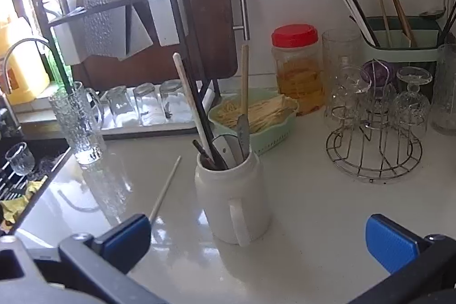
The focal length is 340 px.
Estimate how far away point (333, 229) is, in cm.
46.1
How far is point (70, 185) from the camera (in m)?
0.60
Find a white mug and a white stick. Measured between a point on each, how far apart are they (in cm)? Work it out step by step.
White mug: at (232, 197), depth ≈ 37.6 cm
White stick: at (159, 201), depth ≈ 53.9 cm
Difference in the image plane ≈ 14.3 cm
Depth difference = 53.9 - 37.6 = 16.3 cm
Straight-line distance = sqrt(difference in the image plane^2 + depth difference^2) = sqrt(14.3^2 + 16.3^2) = 21.7 cm
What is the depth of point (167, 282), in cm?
41.4
